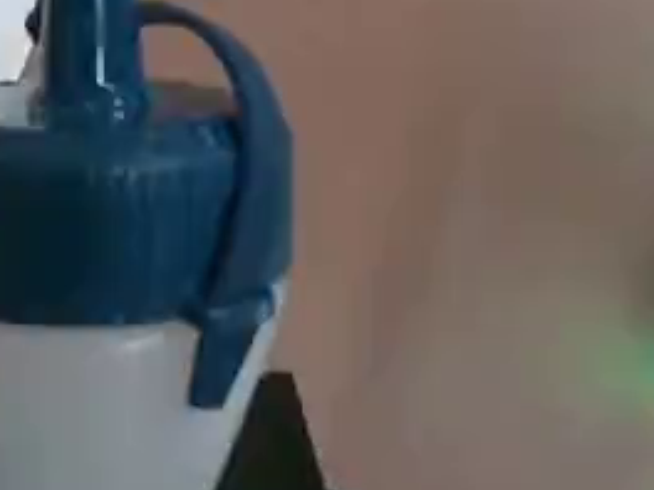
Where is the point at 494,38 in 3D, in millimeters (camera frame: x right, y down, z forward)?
(71, -90, 423)

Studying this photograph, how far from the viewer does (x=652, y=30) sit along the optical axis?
1.699 feet

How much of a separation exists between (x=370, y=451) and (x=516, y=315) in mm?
105

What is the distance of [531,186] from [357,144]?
0.119 m

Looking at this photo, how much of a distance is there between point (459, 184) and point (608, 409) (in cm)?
18.0

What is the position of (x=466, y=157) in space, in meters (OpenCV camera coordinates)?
(0.058, -0.038, 0.420)

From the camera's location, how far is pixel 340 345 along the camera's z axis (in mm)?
381

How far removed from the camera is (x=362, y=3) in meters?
0.362

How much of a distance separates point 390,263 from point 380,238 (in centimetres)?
1.3

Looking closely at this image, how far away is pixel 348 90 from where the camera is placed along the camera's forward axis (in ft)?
1.191

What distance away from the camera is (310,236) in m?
0.361

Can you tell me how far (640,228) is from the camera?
0.534 metres

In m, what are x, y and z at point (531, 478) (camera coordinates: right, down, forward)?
(0.094, 0.109, 0.492)

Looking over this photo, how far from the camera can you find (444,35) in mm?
399

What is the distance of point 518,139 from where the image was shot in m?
0.447

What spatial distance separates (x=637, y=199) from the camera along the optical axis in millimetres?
528
